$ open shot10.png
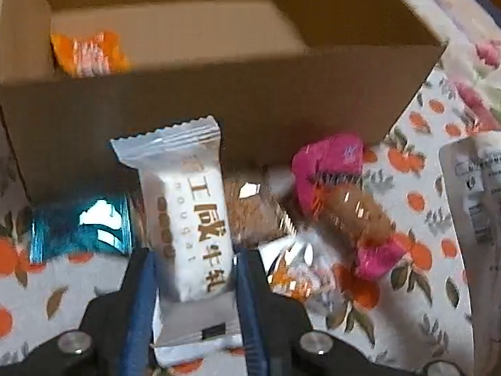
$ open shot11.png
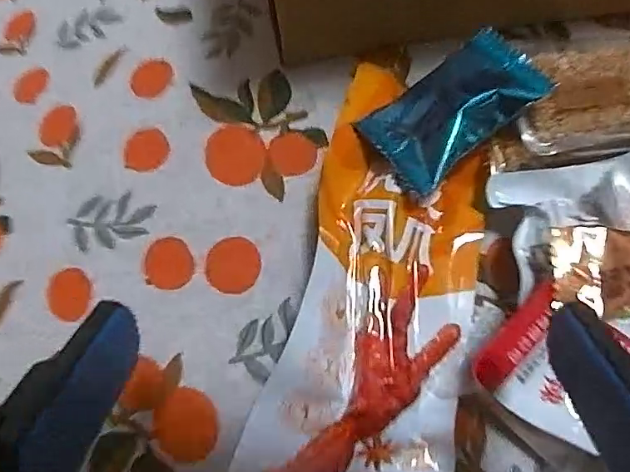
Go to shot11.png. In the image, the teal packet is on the right.
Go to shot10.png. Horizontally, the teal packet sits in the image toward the left.
